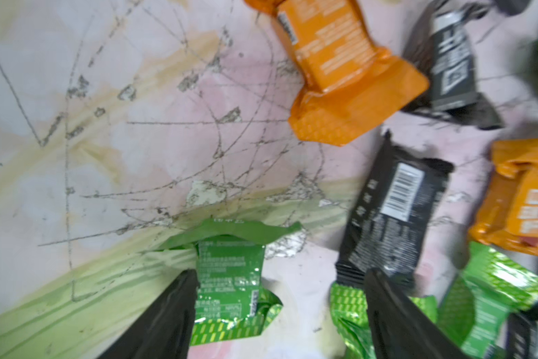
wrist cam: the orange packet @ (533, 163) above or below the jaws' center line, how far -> 2.0 cm up
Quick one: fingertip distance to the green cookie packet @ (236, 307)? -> about 3.6 cm
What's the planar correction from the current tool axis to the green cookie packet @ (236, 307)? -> 2.2 cm left and 2.7 cm down
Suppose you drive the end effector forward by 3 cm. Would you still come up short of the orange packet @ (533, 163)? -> yes
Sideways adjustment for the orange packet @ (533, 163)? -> 15.1 cm right
